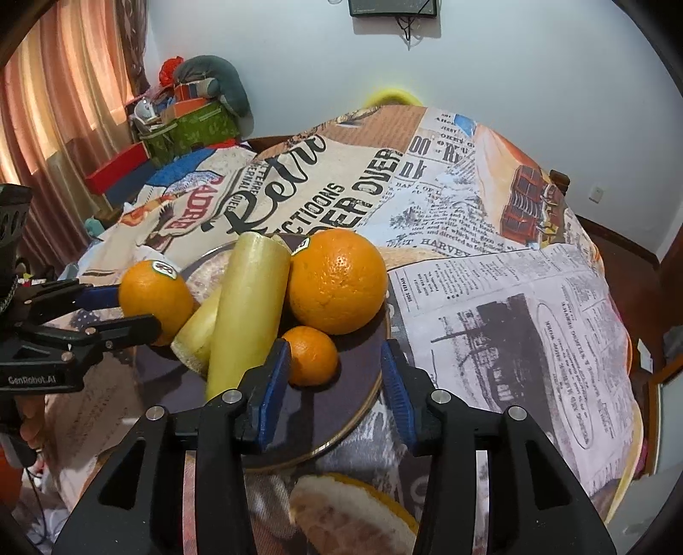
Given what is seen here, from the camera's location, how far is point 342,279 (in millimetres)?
144

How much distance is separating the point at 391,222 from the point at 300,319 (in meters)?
0.168

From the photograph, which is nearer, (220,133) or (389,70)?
(389,70)

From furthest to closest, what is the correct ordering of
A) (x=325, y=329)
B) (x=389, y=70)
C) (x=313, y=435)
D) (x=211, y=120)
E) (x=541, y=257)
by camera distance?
(x=211, y=120)
(x=389, y=70)
(x=541, y=257)
(x=325, y=329)
(x=313, y=435)

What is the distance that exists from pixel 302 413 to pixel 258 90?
66.63 inches

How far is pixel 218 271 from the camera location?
200 millimetres

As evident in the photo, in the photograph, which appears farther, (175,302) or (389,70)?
(389,70)

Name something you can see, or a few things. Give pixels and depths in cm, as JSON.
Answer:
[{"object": "small tangerine", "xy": [311, 354], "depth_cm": 13.9}]

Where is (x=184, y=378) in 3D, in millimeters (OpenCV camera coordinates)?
(-108, 69, 161)

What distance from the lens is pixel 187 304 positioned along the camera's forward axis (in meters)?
0.162

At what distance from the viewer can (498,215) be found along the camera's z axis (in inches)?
10.50

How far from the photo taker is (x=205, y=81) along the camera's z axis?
1.072 m

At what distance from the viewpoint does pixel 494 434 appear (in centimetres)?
6.2

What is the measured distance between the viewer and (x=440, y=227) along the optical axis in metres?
0.244

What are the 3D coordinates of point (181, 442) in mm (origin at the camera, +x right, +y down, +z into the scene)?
(-48, 50, 61)

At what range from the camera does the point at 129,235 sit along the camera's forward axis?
1.064 ft

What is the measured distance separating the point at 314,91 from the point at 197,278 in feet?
4.658

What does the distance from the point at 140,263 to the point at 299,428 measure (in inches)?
6.03
